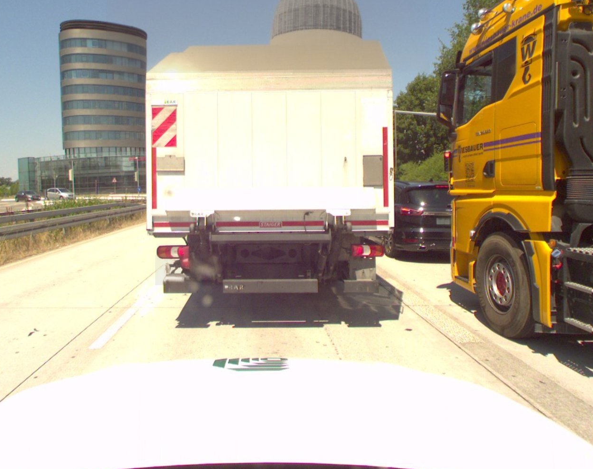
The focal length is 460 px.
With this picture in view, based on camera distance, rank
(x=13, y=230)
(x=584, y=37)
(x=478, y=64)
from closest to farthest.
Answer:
1. (x=584, y=37)
2. (x=478, y=64)
3. (x=13, y=230)

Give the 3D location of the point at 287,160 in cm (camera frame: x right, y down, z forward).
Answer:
(-13, -84, 513)

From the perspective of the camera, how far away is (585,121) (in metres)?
4.22

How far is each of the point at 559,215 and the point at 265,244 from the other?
2.84 m

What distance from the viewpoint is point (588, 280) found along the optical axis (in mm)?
3912

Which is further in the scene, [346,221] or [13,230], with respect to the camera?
[13,230]

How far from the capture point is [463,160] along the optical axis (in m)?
5.73

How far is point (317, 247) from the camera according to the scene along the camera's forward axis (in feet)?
22.6

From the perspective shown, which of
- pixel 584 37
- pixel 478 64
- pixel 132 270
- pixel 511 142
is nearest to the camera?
pixel 584 37

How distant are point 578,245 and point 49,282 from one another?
23.5ft

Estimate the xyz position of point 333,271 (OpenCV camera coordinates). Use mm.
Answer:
(372, 393, 5378)

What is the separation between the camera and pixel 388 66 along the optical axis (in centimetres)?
471

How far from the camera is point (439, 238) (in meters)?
6.22

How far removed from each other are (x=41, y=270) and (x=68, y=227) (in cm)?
600

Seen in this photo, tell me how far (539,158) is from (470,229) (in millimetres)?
1502

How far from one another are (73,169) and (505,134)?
49.2 meters

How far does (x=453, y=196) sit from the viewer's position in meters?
6.12

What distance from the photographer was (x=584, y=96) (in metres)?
4.20

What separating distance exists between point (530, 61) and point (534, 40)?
192mm

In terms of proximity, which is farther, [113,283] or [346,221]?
[113,283]

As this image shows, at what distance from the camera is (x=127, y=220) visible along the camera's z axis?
1947cm

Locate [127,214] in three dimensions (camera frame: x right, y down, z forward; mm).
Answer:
(-7262, -869, 18701)

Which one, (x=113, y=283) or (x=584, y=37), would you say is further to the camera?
(x=113, y=283)
